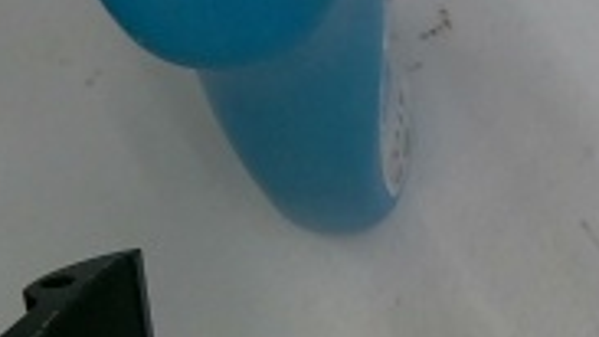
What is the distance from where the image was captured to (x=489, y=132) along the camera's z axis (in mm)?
253

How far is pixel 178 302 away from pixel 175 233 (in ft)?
0.081

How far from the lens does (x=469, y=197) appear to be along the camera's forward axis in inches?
9.73

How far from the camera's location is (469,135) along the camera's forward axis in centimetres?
25.4

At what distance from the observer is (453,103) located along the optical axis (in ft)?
0.848

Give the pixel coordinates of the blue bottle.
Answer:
[283, 21]

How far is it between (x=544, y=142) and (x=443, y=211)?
4.5 centimetres

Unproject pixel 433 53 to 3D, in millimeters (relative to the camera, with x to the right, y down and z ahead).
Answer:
(51, -43, 265)

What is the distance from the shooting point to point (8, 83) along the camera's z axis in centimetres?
29.4

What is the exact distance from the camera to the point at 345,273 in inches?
9.76

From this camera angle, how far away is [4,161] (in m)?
0.285

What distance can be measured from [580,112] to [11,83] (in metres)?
0.215

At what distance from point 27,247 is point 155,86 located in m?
0.074

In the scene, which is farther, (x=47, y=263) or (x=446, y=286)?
(x=47, y=263)

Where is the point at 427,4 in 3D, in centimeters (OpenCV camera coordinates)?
(4.9, -6.2, 27.1)

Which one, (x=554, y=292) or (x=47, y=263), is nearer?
(x=554, y=292)

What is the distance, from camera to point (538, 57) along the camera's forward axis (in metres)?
0.257
